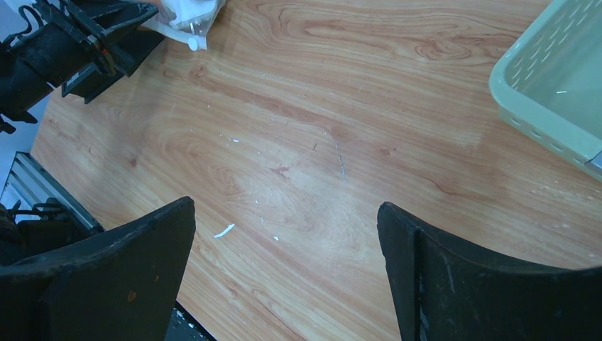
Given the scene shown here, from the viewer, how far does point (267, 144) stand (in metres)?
0.340

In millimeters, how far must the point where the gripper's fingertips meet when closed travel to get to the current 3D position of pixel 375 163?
152

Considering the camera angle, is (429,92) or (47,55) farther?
(47,55)

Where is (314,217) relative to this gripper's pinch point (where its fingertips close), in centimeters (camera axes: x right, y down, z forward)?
(2.2, 2.9, 15.1)

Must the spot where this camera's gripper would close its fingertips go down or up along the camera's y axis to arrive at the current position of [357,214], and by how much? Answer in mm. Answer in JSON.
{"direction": "down", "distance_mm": 24}

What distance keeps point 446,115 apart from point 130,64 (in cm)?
41.5

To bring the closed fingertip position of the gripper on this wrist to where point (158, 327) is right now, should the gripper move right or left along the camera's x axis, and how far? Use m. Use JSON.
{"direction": "left", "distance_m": 0.045}

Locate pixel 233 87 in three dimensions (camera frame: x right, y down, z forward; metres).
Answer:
(-0.080, -0.100, 0.377)

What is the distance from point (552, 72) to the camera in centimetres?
22.0

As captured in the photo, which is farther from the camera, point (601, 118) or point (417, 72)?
point (417, 72)

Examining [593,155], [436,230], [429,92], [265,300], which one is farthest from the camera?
[265,300]

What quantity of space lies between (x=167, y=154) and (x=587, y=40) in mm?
442

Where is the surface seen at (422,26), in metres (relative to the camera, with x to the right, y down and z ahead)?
(0.113, -0.129, 0.274)

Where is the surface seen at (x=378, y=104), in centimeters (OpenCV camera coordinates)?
(7.5, -6.0, 28.4)

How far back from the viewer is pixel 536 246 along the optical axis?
0.214m

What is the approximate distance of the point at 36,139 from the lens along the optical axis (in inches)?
24.68

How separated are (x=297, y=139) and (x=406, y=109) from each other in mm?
112

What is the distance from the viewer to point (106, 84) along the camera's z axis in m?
0.512

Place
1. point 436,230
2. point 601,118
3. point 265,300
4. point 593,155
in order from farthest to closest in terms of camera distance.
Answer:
point 265,300
point 601,118
point 593,155
point 436,230

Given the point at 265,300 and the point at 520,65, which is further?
the point at 265,300

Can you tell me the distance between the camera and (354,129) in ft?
0.960

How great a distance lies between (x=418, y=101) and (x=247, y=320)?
27.6 cm

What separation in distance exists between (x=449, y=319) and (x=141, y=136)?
1.554 feet

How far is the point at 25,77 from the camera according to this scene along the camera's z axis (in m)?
0.339

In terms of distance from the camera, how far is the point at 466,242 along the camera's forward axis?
0.091 m

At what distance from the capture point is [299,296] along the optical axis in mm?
296

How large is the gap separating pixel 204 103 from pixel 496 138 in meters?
0.327
